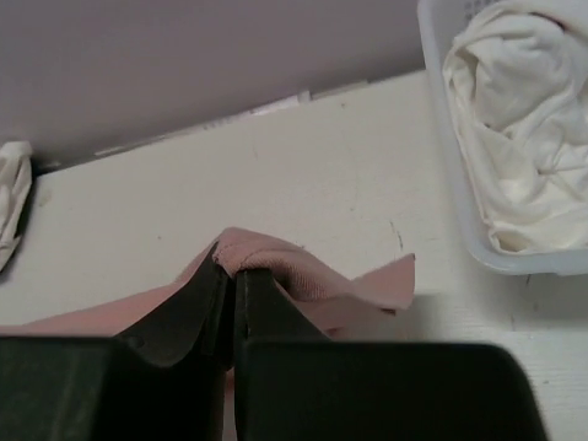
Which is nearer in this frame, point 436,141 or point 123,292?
point 436,141

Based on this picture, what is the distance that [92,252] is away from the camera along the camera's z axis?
67.7 cm

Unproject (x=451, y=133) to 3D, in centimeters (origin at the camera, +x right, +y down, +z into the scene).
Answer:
(14.5, -8.1, 45.3)

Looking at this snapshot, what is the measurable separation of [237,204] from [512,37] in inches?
14.19

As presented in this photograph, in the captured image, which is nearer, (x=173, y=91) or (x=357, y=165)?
(x=357, y=165)

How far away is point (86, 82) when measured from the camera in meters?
0.648

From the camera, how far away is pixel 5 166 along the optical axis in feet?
2.401

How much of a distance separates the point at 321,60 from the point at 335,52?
0.075 ft

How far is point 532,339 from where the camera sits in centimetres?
45.0

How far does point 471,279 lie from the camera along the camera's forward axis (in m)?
0.489

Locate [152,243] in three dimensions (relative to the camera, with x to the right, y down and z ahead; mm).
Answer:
(-193, 32, 646)

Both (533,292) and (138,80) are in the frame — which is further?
(138,80)

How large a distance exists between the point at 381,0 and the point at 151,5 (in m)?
0.268

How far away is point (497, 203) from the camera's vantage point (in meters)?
0.429

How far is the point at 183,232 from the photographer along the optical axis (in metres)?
0.637

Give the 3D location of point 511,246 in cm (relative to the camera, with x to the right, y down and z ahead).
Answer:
(18.0, 2.1, 41.2)

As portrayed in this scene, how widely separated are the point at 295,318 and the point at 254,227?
0.516 m

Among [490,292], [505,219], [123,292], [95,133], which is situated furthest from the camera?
[95,133]

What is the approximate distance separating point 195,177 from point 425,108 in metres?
0.318

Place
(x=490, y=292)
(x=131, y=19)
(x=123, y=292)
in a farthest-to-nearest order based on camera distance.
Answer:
(x=123, y=292) > (x=131, y=19) > (x=490, y=292)

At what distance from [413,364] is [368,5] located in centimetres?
59.1

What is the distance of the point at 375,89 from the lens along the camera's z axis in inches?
24.93

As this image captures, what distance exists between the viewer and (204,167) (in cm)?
67.4
